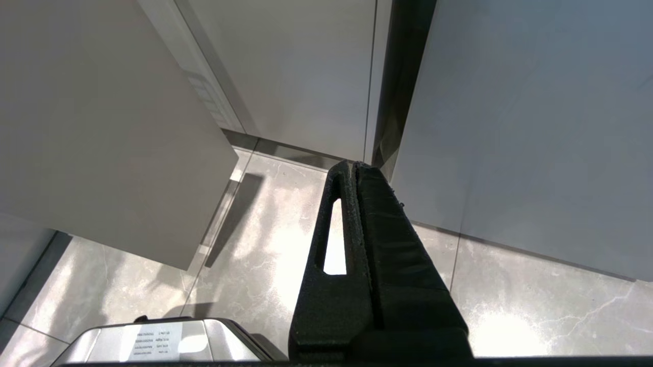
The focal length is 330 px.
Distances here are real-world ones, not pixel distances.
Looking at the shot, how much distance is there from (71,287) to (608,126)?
98.4 cm

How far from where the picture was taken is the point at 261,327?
65.6 centimetres

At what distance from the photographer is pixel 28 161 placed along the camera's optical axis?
12.86 inches

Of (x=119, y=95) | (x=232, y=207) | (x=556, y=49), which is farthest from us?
(x=232, y=207)

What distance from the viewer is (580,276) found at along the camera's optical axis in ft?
2.04

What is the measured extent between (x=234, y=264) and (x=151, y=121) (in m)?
0.37

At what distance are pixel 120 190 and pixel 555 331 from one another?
2.484 feet

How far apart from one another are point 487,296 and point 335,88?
1.589 feet

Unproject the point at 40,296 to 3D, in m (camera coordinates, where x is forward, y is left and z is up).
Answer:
(0.731, 0.648, -0.253)

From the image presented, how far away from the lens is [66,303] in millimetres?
720

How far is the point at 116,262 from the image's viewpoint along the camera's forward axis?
74.3 cm

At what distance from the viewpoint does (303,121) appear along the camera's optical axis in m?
0.61

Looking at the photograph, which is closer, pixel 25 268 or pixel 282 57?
pixel 282 57

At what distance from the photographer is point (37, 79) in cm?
31.3

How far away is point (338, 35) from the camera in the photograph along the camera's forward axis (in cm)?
39.9

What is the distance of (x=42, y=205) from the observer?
0.35 meters

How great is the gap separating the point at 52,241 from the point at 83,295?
143 millimetres

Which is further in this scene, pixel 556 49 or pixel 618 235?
pixel 618 235

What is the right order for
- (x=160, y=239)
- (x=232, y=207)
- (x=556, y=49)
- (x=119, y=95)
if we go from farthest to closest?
1. (x=232, y=207)
2. (x=160, y=239)
3. (x=119, y=95)
4. (x=556, y=49)

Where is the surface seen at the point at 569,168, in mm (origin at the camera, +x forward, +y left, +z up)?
(362, -270, 18)

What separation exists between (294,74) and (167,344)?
46.1 cm

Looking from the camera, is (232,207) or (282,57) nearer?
(282,57)

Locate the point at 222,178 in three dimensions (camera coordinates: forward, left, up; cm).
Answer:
(68.7, 22.0, 1.3)
